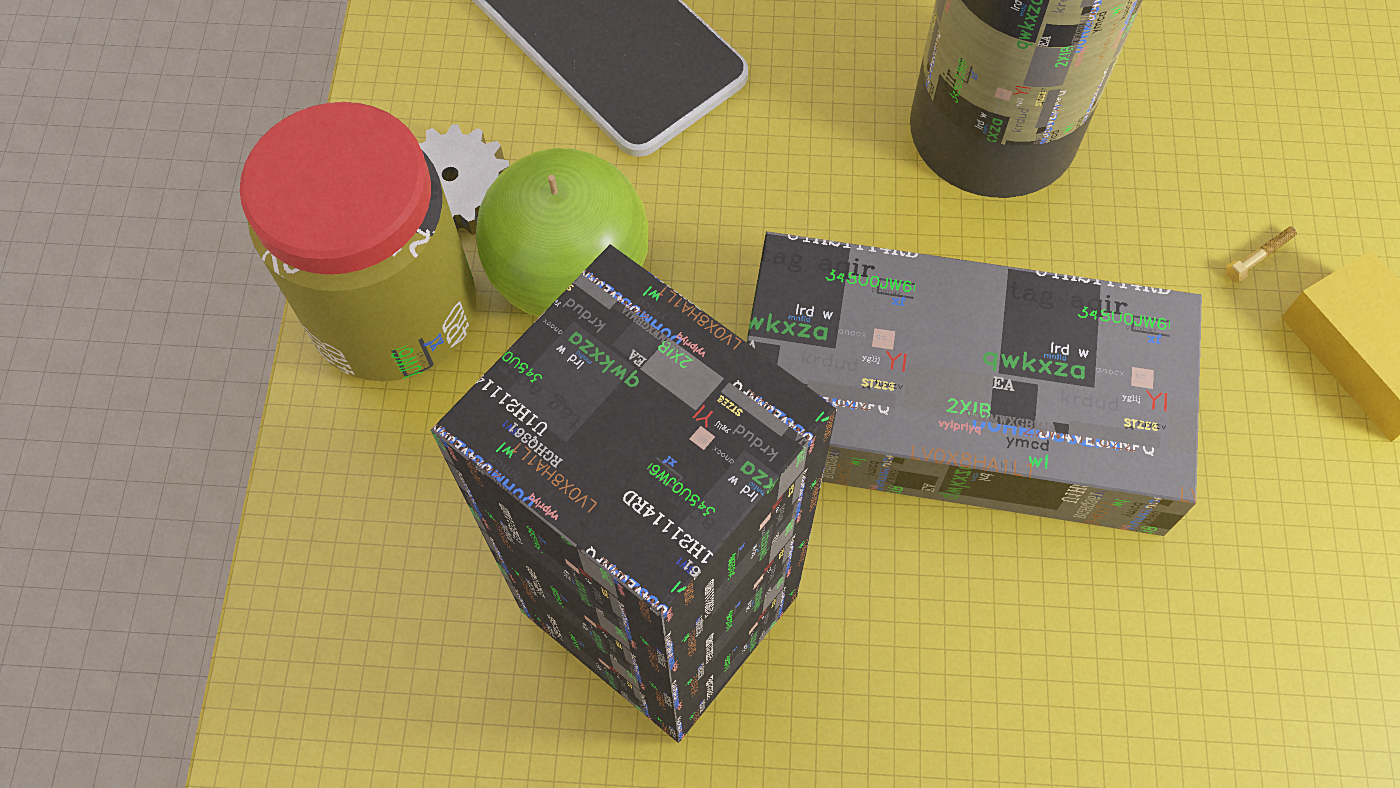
Input: Camera-to-bolt near <1258, 255> range? Use a full sentence.
Output: The camera sees the bolt near <1258, 255> at a depth of 0.574 metres.
Input: Camera-to-box near <642, 485> range? Use a full sentence.
Output: The camera sees the box near <642, 485> at a depth of 0.344 metres.
Input: Camera-to-jar near <359, 239> range? Use a full sentence.
Output: The camera sees the jar near <359, 239> at a depth of 0.468 metres.
Input: Camera-to-spot at <1285, 685> range? Use a full sentence.
Output: The camera sees the spot at <1285, 685> at a depth of 0.507 metres.
Input: Camera-to-spot at <997, 297> range? Use a full sentence.
Output: The camera sees the spot at <997, 297> at a depth of 0.529 metres.
Input: Camera-to-spot at <239, 610> range? Use a full sentence.
Output: The camera sees the spot at <239, 610> at a depth of 0.522 metres.
Input: The spot at <1143, 479> is how far from the camera? Use a full sentence.
Output: The picture puts the spot at <1143, 479> at a depth of 0.498 metres.
